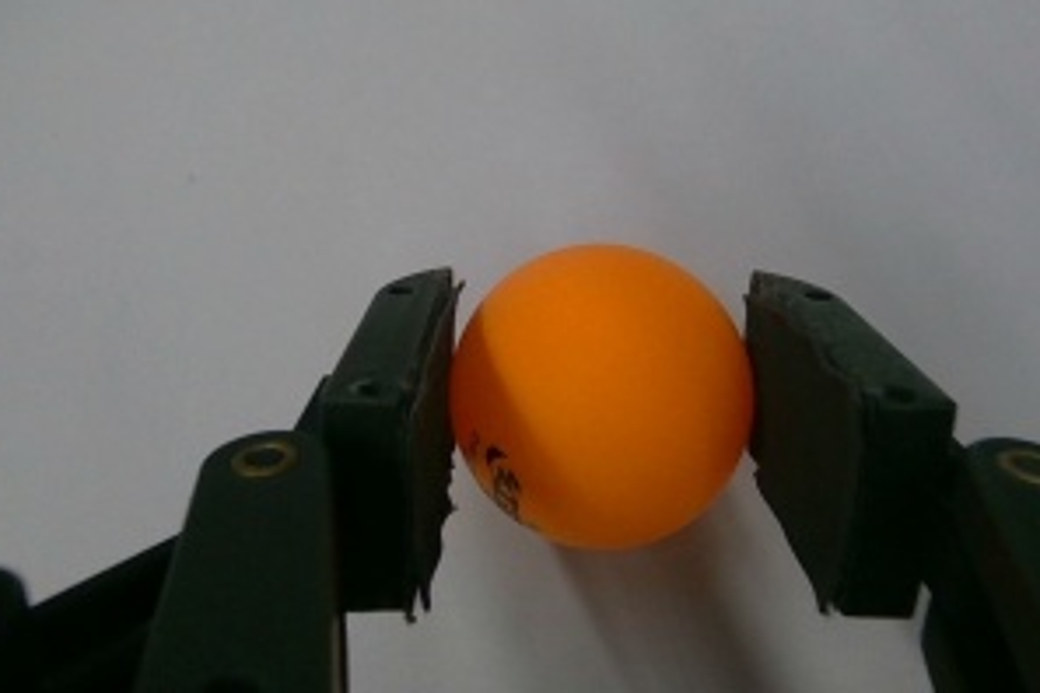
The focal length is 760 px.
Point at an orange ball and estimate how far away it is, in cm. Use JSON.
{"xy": [600, 397], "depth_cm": 7.4}
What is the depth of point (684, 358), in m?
0.079
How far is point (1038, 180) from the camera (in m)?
0.139
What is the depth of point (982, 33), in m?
0.154
